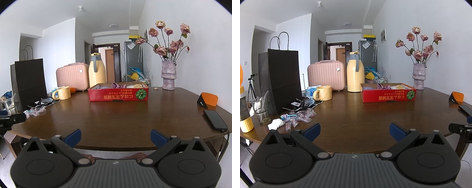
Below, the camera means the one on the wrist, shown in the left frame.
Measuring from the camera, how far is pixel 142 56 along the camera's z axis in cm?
306.5

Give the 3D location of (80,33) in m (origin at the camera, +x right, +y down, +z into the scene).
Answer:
(-1.192, -2.329, 2.852)

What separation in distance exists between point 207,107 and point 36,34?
14.021 ft

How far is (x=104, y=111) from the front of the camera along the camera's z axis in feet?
1.518

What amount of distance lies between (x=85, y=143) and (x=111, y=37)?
5123 millimetres

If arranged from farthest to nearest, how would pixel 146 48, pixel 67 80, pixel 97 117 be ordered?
pixel 146 48, pixel 67 80, pixel 97 117

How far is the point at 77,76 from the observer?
2.768ft

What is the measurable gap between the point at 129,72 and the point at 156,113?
10.011ft

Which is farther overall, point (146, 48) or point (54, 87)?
point (54, 87)

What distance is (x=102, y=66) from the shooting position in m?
0.800

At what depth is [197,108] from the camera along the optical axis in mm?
423

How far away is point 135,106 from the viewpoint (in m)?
0.496

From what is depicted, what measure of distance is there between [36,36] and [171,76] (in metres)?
4.002

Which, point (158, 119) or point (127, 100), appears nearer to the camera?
point (158, 119)

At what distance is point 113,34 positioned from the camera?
13.505 ft

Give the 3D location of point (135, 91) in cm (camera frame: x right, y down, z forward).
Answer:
(10.1, -6.5, 54.8)

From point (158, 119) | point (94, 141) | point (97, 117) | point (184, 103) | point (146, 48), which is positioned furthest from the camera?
point (146, 48)

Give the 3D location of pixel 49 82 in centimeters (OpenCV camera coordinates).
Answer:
(-218.4, -72.4, 302.0)

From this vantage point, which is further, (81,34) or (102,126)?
(81,34)

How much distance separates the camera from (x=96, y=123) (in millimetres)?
361

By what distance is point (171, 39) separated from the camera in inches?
38.26

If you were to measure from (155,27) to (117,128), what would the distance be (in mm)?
1921

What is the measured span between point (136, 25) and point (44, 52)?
11.002ft
